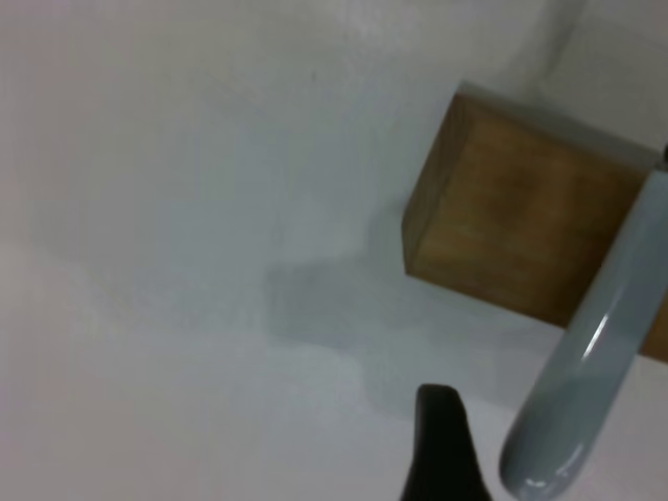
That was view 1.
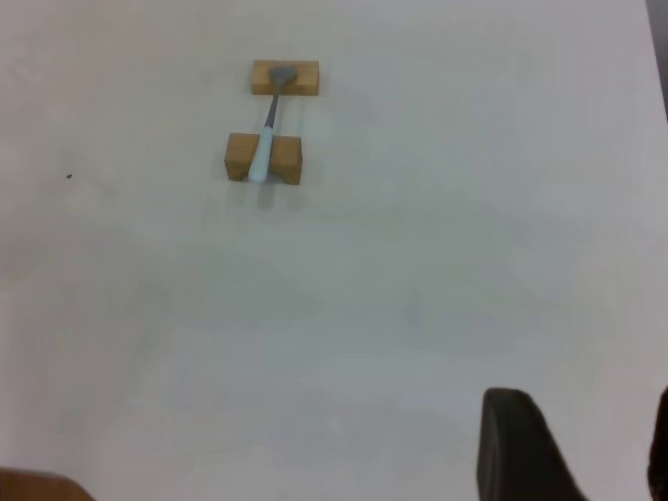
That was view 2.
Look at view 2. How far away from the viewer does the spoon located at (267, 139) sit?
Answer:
The depth is 21.7 in.
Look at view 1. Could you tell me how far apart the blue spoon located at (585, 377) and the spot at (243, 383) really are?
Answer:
Roughly 4.0 in.
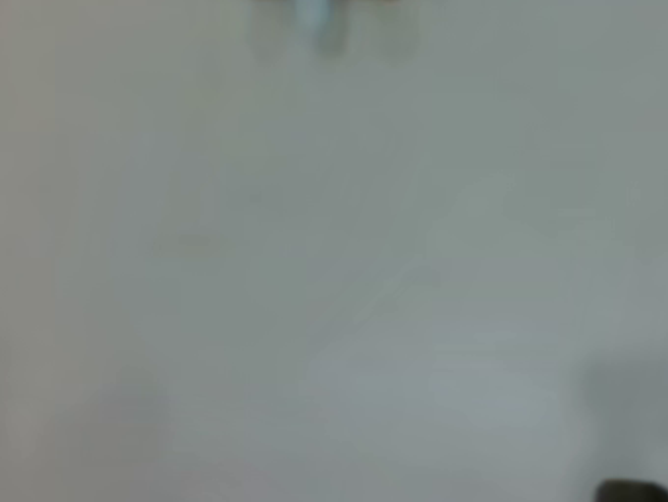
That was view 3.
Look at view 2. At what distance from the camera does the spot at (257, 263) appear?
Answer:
Close to 21.2 in.
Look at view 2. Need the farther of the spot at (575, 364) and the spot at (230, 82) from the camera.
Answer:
The spot at (230, 82) is farther.
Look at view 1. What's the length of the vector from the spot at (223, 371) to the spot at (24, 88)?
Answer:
My estimate is 3.4 in.
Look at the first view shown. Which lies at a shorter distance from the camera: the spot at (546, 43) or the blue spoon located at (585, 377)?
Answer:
The blue spoon located at (585, 377) is the nearer one.
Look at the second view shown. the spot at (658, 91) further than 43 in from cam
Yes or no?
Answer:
No.
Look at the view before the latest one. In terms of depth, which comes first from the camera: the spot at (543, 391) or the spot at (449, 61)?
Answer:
The spot at (543, 391), it seems.
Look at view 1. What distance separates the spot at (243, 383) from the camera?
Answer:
The spot at (243, 383) sits about 7.0 in away.
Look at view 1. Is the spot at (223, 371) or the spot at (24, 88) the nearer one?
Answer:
The closer one is the spot at (24, 88).
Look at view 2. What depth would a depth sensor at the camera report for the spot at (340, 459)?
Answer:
It's 18.2 in away.
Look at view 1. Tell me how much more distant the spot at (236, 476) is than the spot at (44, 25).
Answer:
It's 1.7 in farther away.
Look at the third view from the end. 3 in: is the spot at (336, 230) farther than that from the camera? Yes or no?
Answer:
Yes.
